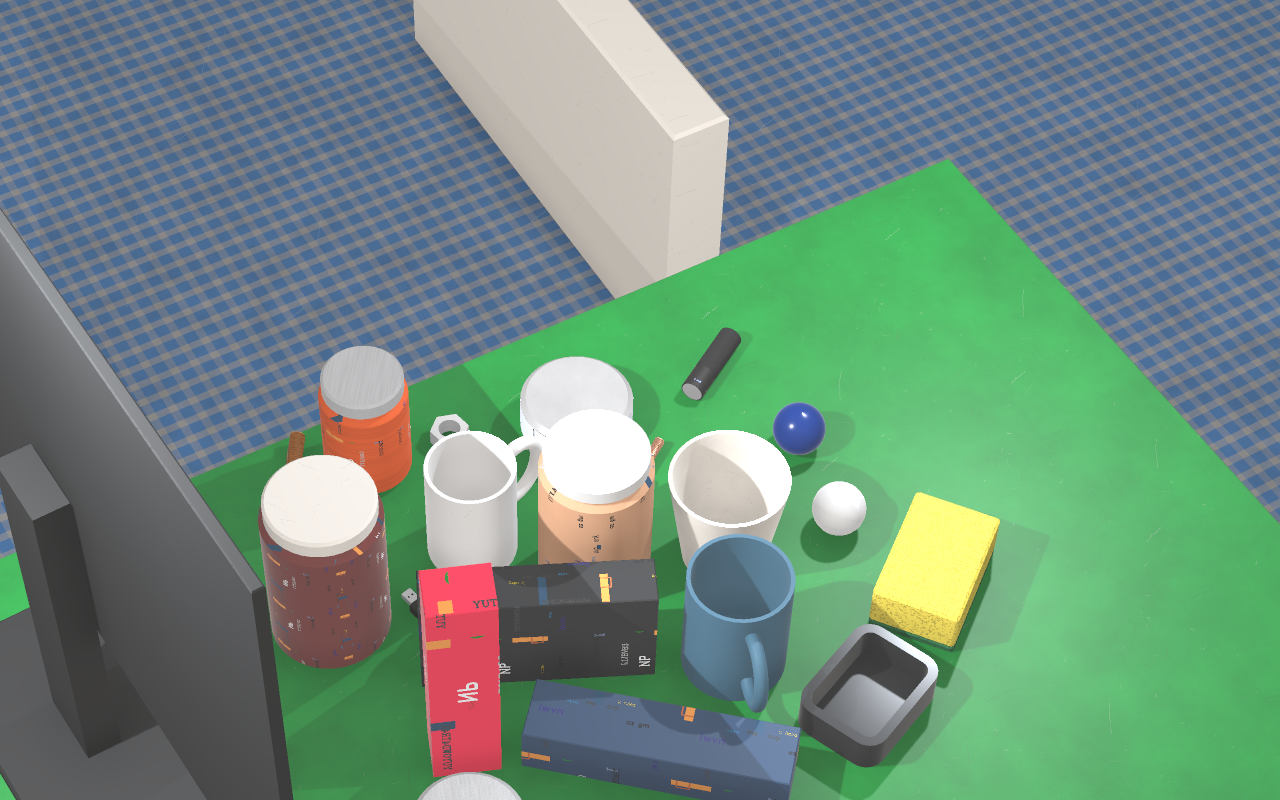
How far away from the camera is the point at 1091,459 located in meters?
2.09

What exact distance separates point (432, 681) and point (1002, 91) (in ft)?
6.83

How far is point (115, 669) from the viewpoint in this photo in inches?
76.13

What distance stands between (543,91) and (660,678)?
154.5 centimetres

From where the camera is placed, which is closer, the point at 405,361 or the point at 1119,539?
the point at 1119,539

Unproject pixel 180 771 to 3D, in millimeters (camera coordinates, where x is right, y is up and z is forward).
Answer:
(-313, -253, 1882)

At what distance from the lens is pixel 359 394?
6.486ft

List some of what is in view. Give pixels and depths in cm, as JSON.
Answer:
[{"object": "ball", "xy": [839, 508], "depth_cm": 200.9}, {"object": "jar", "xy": [325, 561], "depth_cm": 185.1}]

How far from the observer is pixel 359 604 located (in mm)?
1898

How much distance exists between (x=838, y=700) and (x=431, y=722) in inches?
11.66

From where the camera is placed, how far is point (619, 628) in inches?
75.09

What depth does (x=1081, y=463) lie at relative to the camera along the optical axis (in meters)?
2.09

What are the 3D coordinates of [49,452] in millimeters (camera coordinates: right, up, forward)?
(-360, -32, 1683)

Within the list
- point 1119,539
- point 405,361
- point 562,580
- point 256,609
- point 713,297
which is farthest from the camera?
point 405,361

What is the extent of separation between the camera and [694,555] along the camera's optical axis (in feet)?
6.25

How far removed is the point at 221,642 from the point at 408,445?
55.8 centimetres

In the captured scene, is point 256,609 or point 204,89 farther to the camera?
point 204,89

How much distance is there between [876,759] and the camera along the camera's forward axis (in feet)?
6.26
